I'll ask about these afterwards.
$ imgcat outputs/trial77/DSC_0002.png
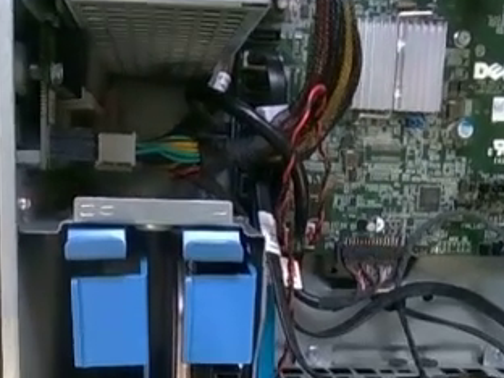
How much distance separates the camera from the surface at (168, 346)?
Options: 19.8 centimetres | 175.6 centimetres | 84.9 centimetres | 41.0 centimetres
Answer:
19.8 centimetres
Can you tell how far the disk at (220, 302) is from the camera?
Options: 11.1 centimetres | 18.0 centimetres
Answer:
18.0 centimetres
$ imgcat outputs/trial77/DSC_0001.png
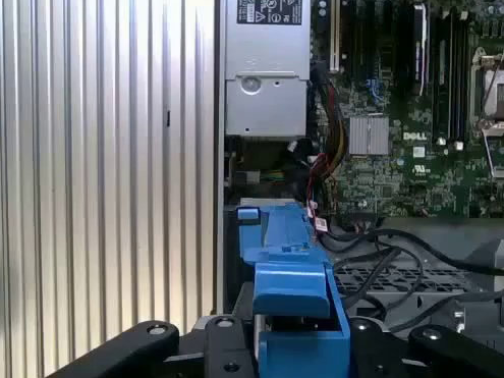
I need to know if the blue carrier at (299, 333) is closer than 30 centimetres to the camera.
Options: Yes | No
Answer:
Yes
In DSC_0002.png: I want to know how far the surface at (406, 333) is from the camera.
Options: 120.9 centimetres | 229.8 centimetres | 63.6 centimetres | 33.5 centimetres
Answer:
33.5 centimetres
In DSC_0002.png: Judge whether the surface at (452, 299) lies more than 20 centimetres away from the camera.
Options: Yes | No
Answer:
Yes
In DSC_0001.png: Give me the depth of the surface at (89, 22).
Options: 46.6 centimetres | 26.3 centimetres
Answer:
46.6 centimetres
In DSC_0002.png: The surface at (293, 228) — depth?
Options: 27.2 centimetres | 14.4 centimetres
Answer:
27.2 centimetres
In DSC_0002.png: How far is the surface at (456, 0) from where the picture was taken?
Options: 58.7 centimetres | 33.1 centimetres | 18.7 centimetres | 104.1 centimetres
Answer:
33.1 centimetres
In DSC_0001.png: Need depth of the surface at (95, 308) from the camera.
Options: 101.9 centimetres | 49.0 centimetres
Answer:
49.0 centimetres
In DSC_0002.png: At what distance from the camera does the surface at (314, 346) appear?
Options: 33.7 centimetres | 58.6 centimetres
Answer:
33.7 centimetres
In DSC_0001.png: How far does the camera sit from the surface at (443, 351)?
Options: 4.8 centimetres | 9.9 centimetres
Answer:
9.9 centimetres
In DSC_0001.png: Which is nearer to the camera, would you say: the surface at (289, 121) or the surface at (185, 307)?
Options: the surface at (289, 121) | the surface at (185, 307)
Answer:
the surface at (289, 121)
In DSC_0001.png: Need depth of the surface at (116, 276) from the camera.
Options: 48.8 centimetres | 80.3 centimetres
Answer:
48.8 centimetres
